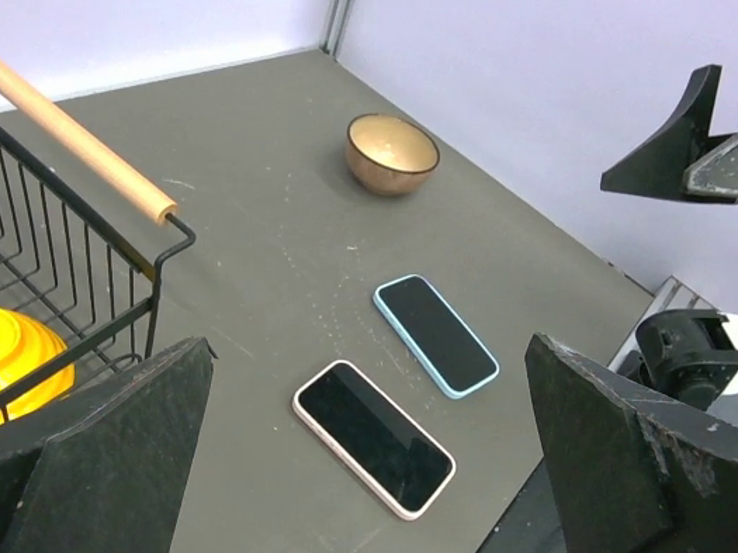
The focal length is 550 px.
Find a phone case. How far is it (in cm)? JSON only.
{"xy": [408, 512], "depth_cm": 45.8}
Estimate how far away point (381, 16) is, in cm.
95.3
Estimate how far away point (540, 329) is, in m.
0.665
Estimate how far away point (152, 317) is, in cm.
36.0
